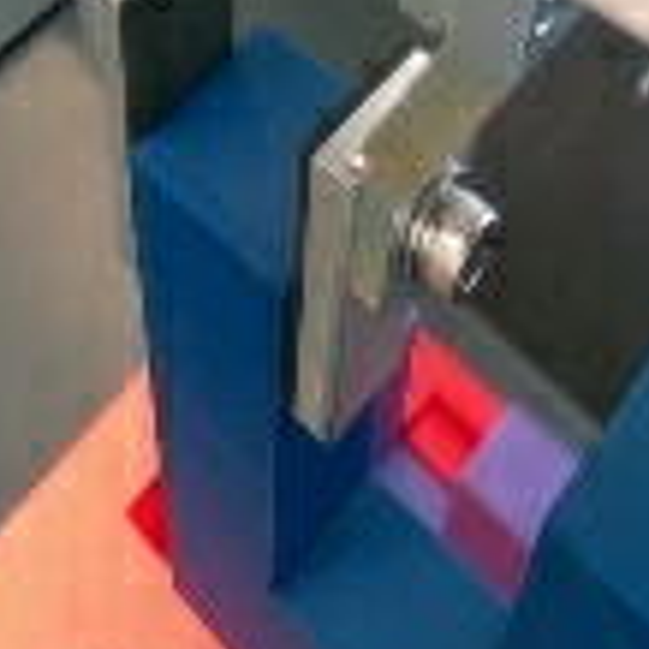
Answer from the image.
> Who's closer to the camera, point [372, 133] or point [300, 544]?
Between point [372, 133] and point [300, 544], the one more in the foreground is point [372, 133].
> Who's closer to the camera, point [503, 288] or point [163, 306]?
Between point [503, 288] and point [163, 306], the one more in the foreground is point [163, 306].
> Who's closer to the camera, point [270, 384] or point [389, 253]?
Between point [270, 384] and point [389, 253], the one more in the foreground is point [389, 253].
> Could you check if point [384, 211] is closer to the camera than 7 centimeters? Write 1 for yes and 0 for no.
0
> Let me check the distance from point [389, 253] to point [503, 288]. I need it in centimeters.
Measured in 3D, the distance from point [389, 253] to point [503, 288] is 36.7 centimeters.
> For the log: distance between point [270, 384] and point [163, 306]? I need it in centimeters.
distance from point [270, 384] to point [163, 306] is roughly 2.4 centimeters
